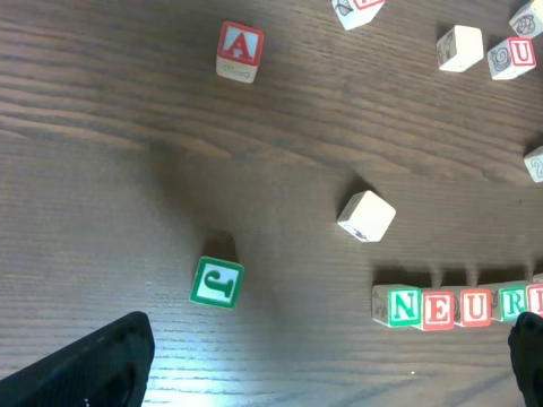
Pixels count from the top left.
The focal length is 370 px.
**Question:** In image pixels, stepping by dx = x of the pale-sided cube at (459,45) minus x of the green cube at (218,277) moves you which way, right or left?
**Answer:** right

**Question:** If image x increased to the left instead, would the x of the green cube at (218,277) minus the x of the pale-sided cube at (459,45) be positive or negative?
**Answer:** positive

**Question:** If a scanner read this picture from top to bottom, which of the pale-sided cube at (459,45) or the green cube at (218,277) would get scanned last?
**Answer:** the green cube

